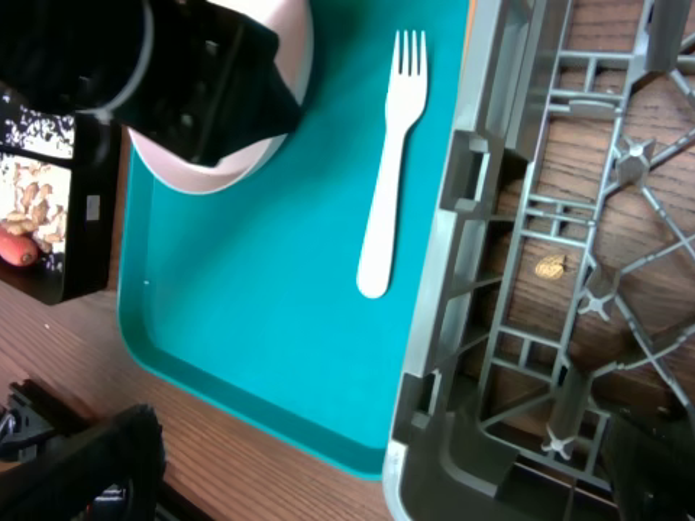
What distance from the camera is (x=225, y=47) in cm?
19.2

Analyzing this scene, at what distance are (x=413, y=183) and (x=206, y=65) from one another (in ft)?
0.439

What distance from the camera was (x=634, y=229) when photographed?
22.2 centimetres

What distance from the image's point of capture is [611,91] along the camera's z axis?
0.720ft

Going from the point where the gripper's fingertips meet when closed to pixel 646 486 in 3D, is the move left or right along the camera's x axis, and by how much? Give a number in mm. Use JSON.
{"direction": "right", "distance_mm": 45}

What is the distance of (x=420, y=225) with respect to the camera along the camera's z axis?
11.09 inches

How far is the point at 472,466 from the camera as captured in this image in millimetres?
221

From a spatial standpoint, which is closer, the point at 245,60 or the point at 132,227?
the point at 245,60

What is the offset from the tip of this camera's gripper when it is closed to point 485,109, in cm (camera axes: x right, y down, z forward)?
(4.2, -8.9, 7.0)

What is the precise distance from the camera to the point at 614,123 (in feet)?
0.703

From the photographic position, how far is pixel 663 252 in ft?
0.662

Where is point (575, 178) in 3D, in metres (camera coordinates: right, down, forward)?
(0.117, -0.042, 0.232)

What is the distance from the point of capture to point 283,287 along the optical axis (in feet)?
1.133

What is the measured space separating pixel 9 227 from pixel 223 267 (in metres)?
0.298

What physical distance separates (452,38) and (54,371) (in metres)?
0.519

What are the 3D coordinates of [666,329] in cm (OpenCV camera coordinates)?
(15.6, 3.4, 21.6)

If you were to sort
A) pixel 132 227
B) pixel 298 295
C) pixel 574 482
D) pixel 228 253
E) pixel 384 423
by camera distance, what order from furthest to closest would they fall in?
pixel 132 227 → pixel 228 253 → pixel 298 295 → pixel 384 423 → pixel 574 482

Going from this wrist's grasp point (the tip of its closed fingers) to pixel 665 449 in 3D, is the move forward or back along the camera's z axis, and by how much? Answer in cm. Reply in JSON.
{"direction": "back", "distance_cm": 2.2}

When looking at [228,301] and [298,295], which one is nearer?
[298,295]

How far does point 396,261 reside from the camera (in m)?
0.292

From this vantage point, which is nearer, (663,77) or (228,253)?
(663,77)

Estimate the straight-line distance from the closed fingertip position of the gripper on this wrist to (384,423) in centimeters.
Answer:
22.5

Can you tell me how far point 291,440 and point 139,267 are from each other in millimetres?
211

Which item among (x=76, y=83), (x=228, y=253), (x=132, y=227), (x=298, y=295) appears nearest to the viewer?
(x=76, y=83)

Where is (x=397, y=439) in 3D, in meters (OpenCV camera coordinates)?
(0.021, 0.073, 0.190)

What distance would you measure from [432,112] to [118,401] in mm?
400

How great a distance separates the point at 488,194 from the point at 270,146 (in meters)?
0.167
